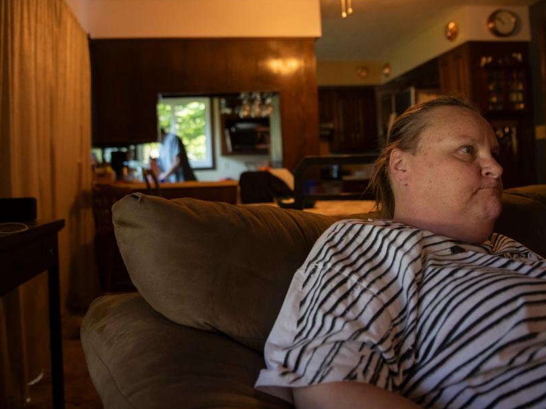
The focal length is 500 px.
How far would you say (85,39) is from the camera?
15.0 feet

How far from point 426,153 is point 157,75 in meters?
4.53

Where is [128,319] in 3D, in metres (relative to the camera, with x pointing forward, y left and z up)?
(0.94, 0.27, -0.22)

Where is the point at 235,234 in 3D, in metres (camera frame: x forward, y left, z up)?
(0.97, 0.07, -0.06)

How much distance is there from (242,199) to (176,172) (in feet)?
5.72

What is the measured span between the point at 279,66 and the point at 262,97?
417 millimetres

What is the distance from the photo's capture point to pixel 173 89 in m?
5.14

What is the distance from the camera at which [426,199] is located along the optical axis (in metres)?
0.99

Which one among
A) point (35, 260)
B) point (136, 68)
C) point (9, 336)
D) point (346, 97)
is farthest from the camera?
point (346, 97)

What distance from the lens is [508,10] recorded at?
5477 millimetres

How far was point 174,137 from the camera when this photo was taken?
521 cm

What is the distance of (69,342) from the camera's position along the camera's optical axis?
122 inches

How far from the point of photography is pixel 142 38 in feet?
16.6

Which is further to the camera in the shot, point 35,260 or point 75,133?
point 75,133

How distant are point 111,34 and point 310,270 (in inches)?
190

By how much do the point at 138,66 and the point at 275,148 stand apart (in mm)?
1666

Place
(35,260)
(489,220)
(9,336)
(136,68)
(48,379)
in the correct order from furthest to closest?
1. (136,68)
2. (48,379)
3. (9,336)
4. (35,260)
5. (489,220)

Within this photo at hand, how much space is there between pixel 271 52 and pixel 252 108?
2.15 feet

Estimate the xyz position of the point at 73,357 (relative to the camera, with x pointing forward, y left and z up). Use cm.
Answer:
(281, 110, -85)

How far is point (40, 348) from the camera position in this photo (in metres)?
2.52

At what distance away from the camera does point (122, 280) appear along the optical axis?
4.36 meters

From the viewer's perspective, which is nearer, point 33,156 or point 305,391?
point 305,391

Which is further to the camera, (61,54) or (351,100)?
(351,100)
